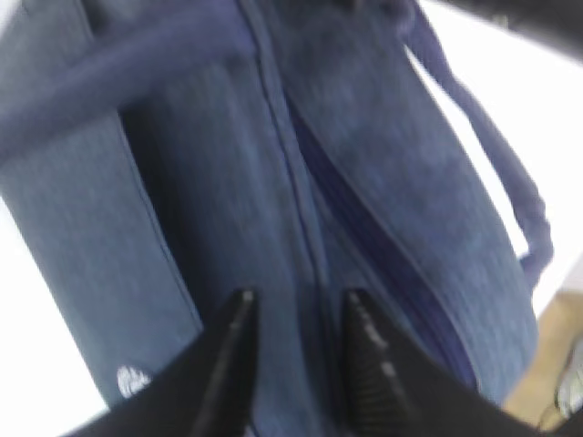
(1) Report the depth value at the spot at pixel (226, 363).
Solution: about 81 mm
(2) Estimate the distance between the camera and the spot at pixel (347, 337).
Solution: about 105 mm
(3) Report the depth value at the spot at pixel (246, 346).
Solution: about 96 mm
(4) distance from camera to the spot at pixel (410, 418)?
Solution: about 65 mm
